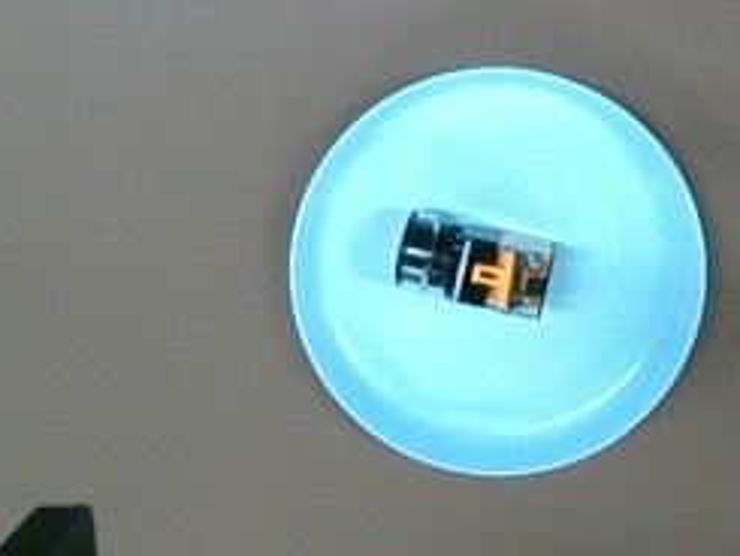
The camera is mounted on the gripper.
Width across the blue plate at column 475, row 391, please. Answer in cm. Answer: 18.6 centimeters
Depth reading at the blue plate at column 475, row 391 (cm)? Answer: 54.5 centimeters
